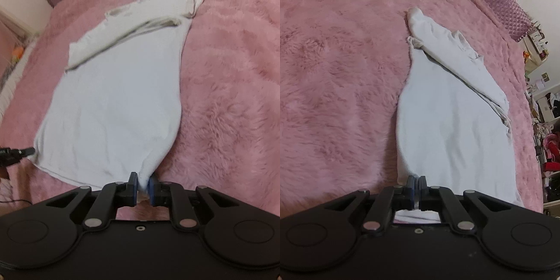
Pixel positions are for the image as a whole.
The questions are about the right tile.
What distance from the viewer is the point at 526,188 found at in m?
0.465

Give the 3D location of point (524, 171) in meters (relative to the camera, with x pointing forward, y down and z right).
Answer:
(0.498, 0.116, 0.384)

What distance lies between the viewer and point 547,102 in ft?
6.157

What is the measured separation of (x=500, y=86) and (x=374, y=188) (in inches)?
27.53

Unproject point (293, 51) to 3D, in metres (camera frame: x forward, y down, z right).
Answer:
(0.133, -0.111, -0.159)

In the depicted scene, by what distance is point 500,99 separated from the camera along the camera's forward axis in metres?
0.542

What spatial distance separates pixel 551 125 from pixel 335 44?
2589mm

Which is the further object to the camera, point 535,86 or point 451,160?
point 535,86

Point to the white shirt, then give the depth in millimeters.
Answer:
[449,129], 272 millimeters

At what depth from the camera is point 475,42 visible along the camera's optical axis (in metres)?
0.666

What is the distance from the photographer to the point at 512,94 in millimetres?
732

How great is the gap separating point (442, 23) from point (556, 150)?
6.817ft

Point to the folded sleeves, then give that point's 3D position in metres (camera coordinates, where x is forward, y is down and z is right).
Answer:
(458,56), at (0.423, -0.246, 0.113)

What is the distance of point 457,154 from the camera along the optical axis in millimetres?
262

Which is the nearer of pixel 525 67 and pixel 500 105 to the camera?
pixel 500 105

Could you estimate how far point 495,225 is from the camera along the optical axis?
59 mm

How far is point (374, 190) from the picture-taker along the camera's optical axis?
0.517ft

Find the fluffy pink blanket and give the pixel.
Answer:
(313, 103)

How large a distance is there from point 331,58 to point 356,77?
46mm

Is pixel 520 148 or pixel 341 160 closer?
pixel 341 160
